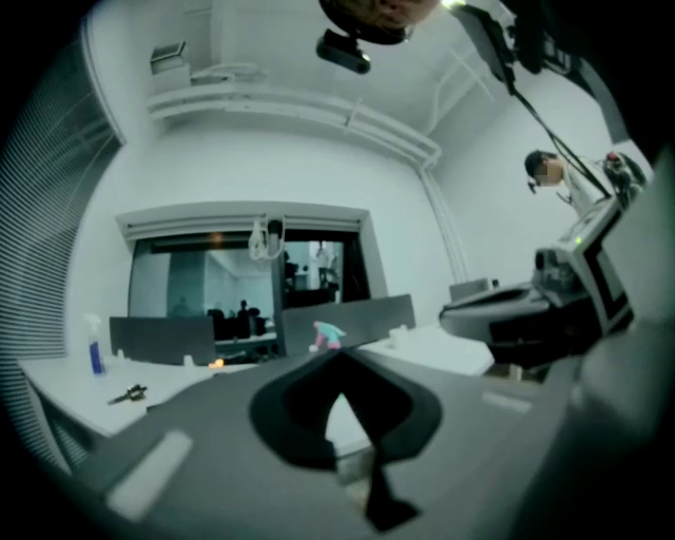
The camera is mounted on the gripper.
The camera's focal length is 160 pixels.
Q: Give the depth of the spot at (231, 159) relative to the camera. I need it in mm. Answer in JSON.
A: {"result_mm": 1001}
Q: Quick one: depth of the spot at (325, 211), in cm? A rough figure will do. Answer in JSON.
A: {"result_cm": 126}
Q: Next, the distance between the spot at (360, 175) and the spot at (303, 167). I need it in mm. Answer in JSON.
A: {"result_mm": 573}
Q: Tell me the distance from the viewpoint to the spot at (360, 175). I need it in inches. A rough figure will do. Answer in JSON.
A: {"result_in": 57}
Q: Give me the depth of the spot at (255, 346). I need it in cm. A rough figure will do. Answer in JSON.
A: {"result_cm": 134}
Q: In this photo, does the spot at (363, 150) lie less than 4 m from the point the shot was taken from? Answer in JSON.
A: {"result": true}
